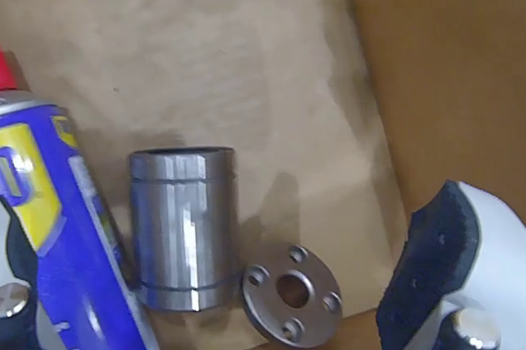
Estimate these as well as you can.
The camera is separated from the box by 13.1 cm.
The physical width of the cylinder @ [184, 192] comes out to 4.6 cm.
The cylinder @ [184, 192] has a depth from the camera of 16.6 cm.
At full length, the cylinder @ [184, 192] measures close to 7.0 cm.
